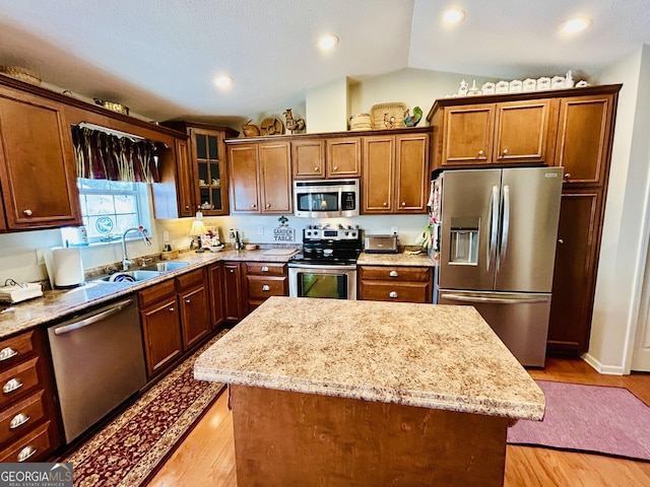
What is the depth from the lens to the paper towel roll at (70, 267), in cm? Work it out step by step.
Opposite edges: (68, 247), (68, 287)
True span across the view ~ 29.1 cm
Apparent span = 287 - 247 = 40 px
Focal length ~ 300 px
Depth = focal length * true span / apparent span = 300 * 29.1 / 40 = 218.2 cm
